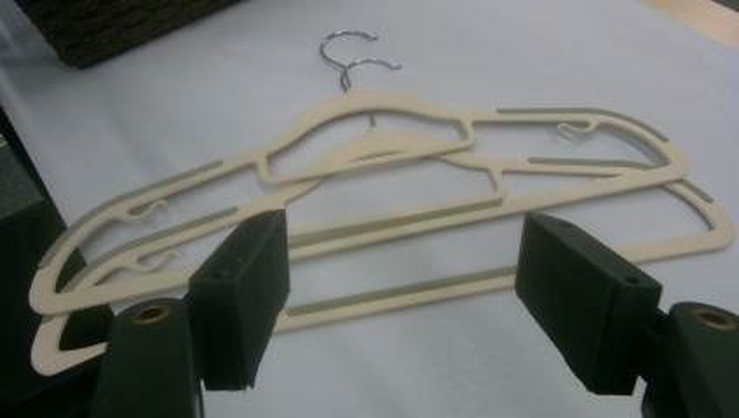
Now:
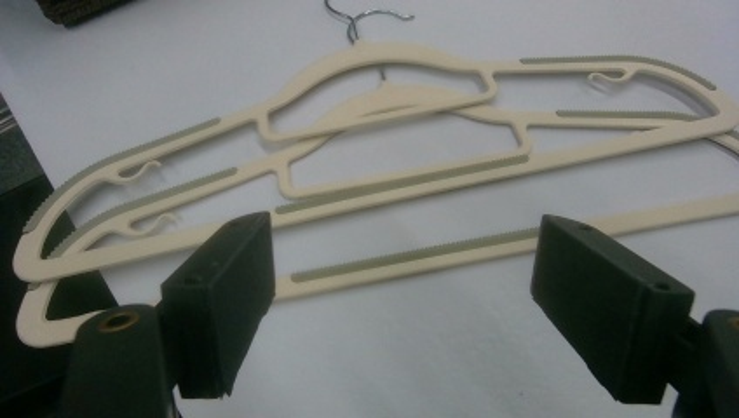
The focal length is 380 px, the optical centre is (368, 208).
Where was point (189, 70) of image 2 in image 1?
[193, 113]
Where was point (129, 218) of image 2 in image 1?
[137, 254]
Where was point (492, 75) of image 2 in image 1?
[471, 124]
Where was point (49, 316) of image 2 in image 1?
[61, 347]
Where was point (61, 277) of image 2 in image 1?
[74, 310]
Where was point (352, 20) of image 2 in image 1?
[345, 68]
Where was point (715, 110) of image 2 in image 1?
[667, 160]
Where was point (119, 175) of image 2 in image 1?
[128, 213]
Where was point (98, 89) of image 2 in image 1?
[108, 130]
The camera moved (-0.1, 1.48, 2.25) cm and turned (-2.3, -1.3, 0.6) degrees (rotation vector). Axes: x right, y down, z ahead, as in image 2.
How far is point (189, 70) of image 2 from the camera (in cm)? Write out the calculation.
In image 1: (193, 113)
Lens distortion: small
Corrected for the turn = (193, 113) rotated by (2.3, 1.3, -0.6) degrees = (200, 99)
Shift in y = 99 - 70 = 29 px
Pixels from centre = 99 - 208 = -109 px
Depth = (focal length × move down - pixels from centre × move ahead) / shift = (380 × 1.48 - (-109) × 2.25) / 29 = (562.4 - (-245.25)) / 29 = 807.65 / 29 = 27.8 cm
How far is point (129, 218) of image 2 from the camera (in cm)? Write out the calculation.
In image 1: (137, 254)
Lens distortion: small
Corrected for the turn = (137, 254) rotated by (2.3, 1.3, -0.6) degrees = (150, 240)
Shift in y = 240 - 218 = 22 px
Pixels from centre = 240 - 208 = 32 px
Depth = (focal length × move down - pixels from centre × move ahead) / shift = (380 × 1.48 - 32 × 2.25) / 22 = (562.4 - 72) / 22 = 490.4 / 22 = 22.3 cm
